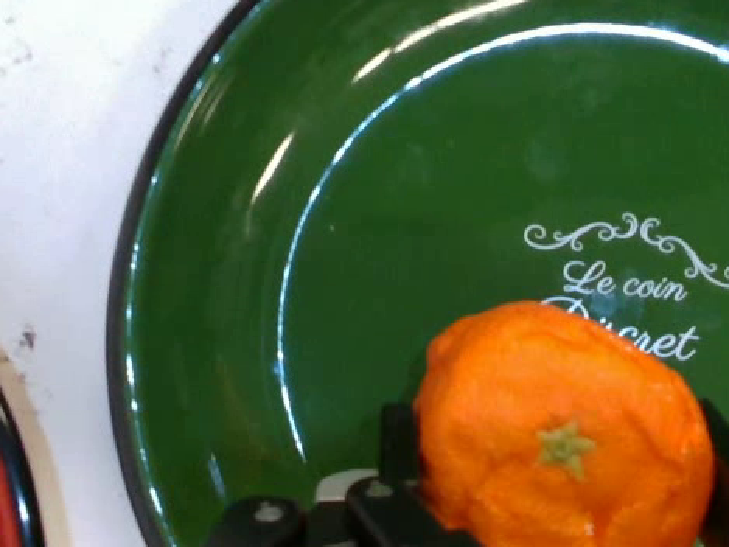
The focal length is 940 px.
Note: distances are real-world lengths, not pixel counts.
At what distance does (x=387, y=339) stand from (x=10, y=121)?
0.114 meters

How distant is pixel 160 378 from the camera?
21.4cm

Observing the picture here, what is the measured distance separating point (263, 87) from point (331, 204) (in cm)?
3.3

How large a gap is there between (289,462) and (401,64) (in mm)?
103

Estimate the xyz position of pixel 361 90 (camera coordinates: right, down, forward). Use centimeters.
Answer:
(-0.1, -4.6, 23.7)

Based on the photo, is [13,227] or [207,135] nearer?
[207,135]

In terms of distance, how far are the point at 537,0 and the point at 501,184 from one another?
47 millimetres

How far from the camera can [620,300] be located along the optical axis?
232mm

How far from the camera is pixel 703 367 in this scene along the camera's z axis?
0.750 ft

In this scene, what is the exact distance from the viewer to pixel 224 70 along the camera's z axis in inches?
8.63

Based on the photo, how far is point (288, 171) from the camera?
0.235m

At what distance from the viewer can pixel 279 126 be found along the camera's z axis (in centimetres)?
23.3

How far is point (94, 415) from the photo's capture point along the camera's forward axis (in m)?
0.236

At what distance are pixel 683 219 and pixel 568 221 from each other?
2.8 cm

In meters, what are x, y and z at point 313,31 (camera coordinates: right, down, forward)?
(-0.012, -0.058, 0.227)

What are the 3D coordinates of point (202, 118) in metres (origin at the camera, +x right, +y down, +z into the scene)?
(-0.037, -0.036, 0.219)

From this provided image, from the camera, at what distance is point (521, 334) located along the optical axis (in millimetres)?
169

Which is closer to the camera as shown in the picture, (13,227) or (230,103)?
(230,103)

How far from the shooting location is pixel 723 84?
23.7 centimetres

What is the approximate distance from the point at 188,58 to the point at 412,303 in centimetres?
8.8

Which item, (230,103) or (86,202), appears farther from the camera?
(86,202)
